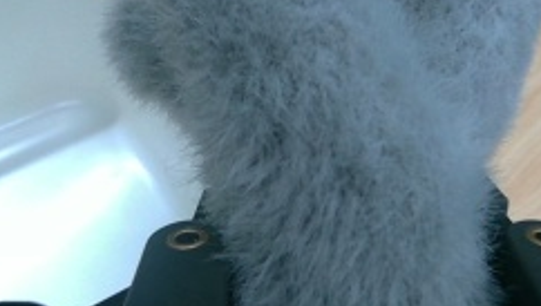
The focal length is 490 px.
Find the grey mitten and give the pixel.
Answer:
(358, 128)

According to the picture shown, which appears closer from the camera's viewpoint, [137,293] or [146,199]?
[137,293]

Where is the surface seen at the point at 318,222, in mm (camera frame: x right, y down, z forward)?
(7, 10, 70)

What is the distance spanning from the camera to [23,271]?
0.774 feet

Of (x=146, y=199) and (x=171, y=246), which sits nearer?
(x=171, y=246)

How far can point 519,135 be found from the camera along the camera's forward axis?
13.63 inches

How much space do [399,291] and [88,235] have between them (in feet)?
0.703

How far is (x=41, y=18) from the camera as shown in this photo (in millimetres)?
223

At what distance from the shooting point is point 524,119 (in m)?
0.354

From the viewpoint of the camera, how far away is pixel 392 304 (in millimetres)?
66

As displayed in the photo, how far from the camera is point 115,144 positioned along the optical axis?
0.899 ft

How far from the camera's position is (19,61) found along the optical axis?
235 mm

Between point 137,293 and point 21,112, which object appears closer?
point 137,293

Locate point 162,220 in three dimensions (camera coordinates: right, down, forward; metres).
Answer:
(-0.057, 0.036, 0.261)

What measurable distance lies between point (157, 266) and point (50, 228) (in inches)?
7.76

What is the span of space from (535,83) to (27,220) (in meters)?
0.364

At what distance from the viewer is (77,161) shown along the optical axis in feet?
0.869
